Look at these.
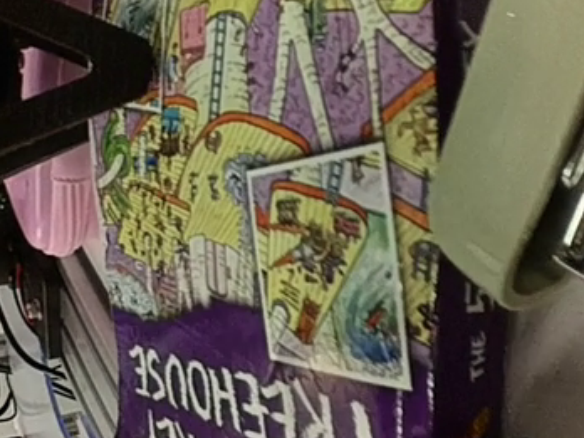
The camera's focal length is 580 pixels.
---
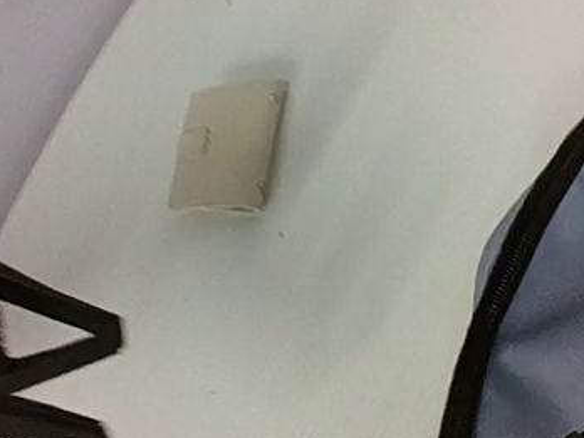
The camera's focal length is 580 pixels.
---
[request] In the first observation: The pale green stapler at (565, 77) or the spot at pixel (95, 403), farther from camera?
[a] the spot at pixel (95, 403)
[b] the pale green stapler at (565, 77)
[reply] a
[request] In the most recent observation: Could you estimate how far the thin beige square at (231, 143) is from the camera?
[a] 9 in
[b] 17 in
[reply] b
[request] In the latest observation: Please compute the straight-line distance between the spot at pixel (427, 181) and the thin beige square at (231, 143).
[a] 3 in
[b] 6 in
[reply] b
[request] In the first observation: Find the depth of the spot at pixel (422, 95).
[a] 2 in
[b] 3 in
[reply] b
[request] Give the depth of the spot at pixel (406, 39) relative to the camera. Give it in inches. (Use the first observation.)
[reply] 3 in
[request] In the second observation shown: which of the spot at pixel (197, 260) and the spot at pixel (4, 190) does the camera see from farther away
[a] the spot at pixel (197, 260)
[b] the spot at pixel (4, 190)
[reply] b
